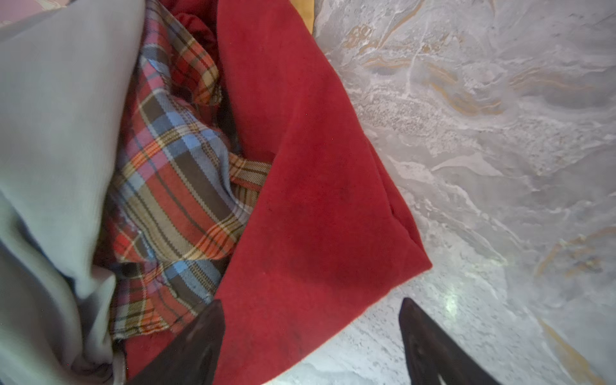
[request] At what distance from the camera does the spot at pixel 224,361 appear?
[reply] Estimated at 15.1 centimeters.
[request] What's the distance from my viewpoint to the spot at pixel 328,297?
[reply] I'd say 13.3 centimeters.
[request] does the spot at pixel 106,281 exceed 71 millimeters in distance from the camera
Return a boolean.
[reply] true
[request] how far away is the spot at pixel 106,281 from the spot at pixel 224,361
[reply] Estimated: 9.2 centimeters.
